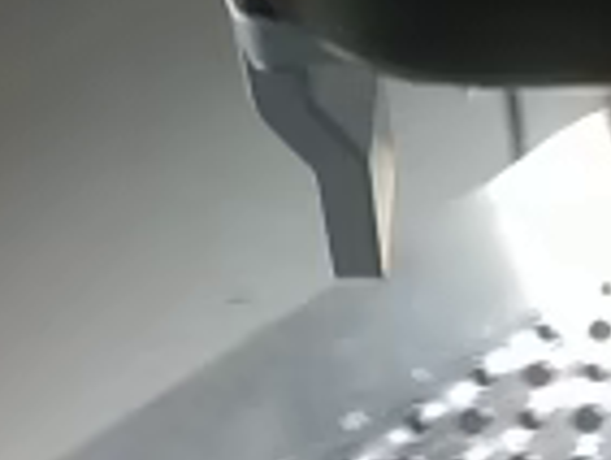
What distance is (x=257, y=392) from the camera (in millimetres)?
344

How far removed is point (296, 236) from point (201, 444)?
1209mm

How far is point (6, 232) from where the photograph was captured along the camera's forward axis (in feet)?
5.822

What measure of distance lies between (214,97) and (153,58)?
7.70 inches

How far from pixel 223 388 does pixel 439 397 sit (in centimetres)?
6.2

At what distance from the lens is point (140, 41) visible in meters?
2.064

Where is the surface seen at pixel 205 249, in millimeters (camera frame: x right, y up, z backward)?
(-115, -23, -1588)

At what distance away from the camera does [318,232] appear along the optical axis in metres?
1.538

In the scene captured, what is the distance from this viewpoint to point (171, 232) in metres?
1.644

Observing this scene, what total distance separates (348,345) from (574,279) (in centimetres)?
6.1

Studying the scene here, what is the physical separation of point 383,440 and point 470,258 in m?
0.063

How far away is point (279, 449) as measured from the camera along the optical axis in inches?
12.83

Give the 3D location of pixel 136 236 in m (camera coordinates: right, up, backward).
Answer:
(-0.203, -0.008, -1.661)

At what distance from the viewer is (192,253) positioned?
159.3cm

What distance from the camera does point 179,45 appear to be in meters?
2.015

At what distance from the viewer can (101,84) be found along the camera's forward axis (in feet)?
6.555

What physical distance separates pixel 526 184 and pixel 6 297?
4.451 feet

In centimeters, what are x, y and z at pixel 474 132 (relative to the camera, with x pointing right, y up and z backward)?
(20.2, 11.8, -157.7)
